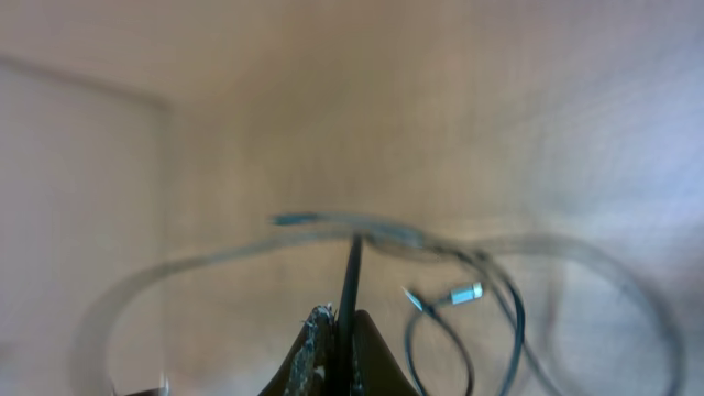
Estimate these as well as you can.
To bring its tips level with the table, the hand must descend 25.7cm.
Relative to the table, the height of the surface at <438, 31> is 0.0cm.
